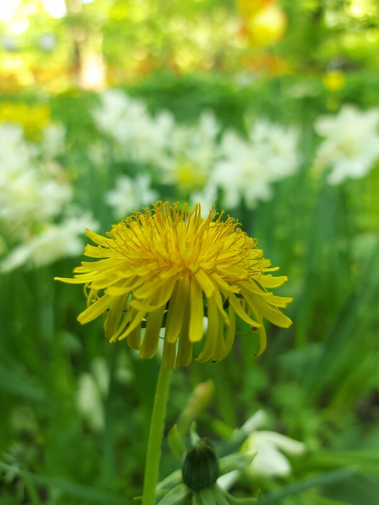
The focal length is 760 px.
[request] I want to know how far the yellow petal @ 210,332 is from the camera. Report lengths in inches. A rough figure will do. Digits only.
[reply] 6
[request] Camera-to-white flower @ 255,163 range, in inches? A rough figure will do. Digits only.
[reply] 17
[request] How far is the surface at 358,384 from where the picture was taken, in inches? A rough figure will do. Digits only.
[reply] 17
